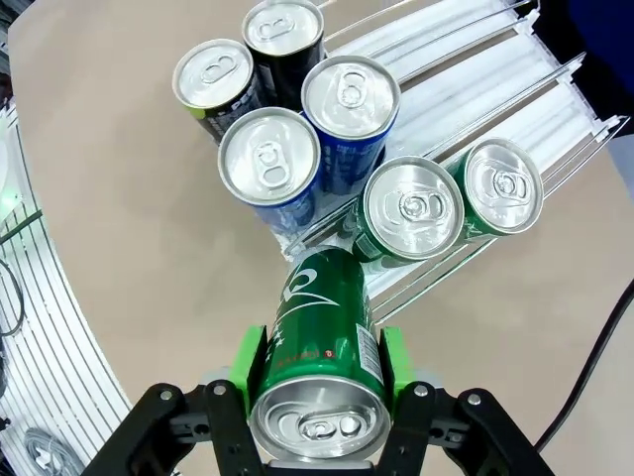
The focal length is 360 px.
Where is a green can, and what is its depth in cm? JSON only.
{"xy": [320, 409], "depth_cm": 10.5}
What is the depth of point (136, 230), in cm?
32.1
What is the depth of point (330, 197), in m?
0.297
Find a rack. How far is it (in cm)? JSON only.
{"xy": [478, 78], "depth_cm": 31.0}
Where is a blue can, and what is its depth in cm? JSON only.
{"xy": [351, 96], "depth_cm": 17.6}
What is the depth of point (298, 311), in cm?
13.9
